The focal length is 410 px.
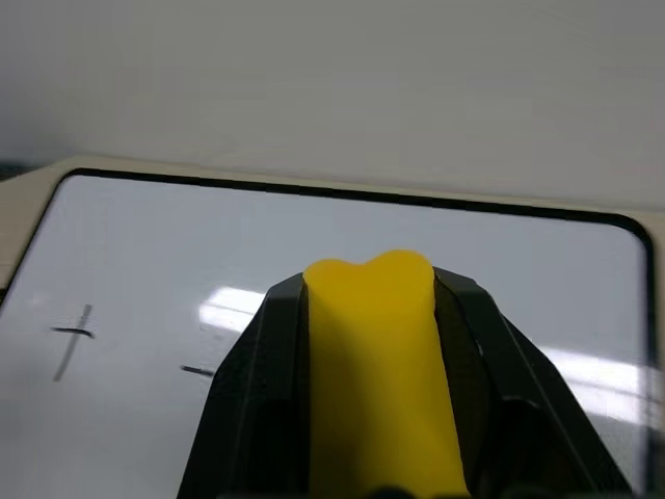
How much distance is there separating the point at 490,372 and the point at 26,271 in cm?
23.9

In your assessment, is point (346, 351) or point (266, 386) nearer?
point (266, 386)

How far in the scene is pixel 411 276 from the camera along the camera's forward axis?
94 millimetres

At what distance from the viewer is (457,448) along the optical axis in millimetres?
76

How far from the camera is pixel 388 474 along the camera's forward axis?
76 mm

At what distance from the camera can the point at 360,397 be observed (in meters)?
0.083

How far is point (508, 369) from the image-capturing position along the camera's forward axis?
6.3 cm

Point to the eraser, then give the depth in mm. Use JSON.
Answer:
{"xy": [379, 355], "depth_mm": 85}

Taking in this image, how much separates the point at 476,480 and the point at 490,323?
2.6 centimetres

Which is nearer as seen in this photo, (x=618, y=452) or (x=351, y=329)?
(x=351, y=329)

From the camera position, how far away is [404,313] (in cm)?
8.8

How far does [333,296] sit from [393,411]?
26mm

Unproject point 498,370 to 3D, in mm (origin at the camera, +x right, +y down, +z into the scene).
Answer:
(27, 19, 63)

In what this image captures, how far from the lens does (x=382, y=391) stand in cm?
8.2

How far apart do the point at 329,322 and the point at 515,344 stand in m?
0.037

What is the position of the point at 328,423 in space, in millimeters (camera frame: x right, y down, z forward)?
(0, 35, 82)

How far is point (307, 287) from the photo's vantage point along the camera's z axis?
0.303ft

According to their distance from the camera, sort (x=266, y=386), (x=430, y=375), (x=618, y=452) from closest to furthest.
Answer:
(x=266, y=386) → (x=430, y=375) → (x=618, y=452)

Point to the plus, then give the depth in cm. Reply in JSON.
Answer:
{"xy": [73, 337], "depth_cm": 19.3}
